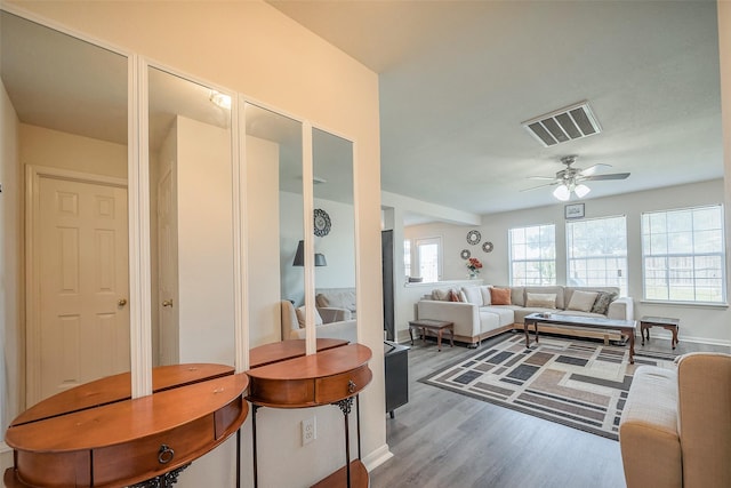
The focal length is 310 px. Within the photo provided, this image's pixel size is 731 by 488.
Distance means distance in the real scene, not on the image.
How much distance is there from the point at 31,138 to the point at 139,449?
1057 millimetres

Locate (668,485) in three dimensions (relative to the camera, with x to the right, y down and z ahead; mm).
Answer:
(1293, 1028, 1309)

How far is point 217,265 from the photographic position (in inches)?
56.6

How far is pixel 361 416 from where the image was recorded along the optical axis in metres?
1.89

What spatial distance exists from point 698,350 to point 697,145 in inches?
117

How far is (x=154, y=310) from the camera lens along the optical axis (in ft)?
4.00

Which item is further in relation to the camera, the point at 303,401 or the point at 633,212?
the point at 633,212

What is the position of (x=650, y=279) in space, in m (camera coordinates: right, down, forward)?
(4.92, 0.61, 5.30)

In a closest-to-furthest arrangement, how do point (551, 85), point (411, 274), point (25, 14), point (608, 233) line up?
point (25, 14) < point (551, 85) < point (608, 233) < point (411, 274)

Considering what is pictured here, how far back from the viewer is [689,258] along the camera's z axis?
4.96 m

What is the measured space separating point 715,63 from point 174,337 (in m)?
3.49

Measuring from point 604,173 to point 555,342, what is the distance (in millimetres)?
2664

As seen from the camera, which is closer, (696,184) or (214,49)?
(214,49)

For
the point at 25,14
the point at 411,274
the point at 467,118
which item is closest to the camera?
the point at 25,14

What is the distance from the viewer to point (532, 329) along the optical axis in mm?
5855

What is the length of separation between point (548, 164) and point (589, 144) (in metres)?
0.62

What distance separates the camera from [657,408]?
155cm

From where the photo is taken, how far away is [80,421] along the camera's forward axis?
94 cm

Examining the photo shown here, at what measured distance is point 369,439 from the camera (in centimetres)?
193

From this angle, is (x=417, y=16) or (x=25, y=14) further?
(x=417, y=16)

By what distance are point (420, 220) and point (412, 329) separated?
315cm

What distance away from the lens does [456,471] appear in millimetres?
1882

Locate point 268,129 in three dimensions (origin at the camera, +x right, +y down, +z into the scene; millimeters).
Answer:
(-518, -612, 1646)
